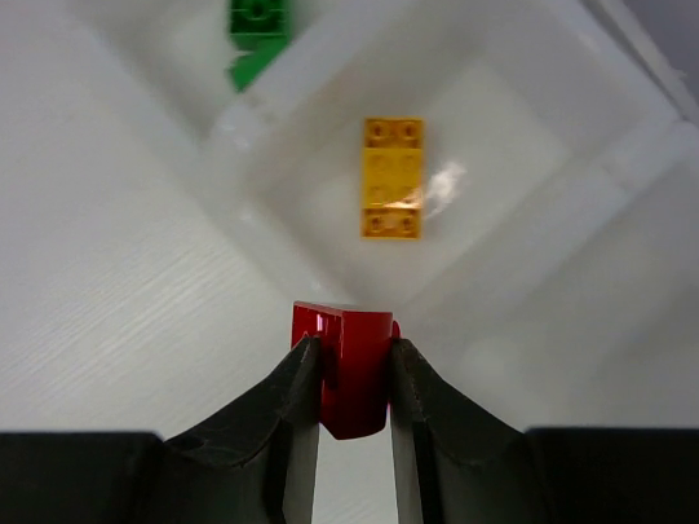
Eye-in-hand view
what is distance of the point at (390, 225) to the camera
~27.0 centimeters
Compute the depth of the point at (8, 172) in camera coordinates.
~30.7 centimeters
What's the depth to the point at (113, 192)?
~30.2 centimeters
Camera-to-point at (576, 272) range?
~27.9 centimeters
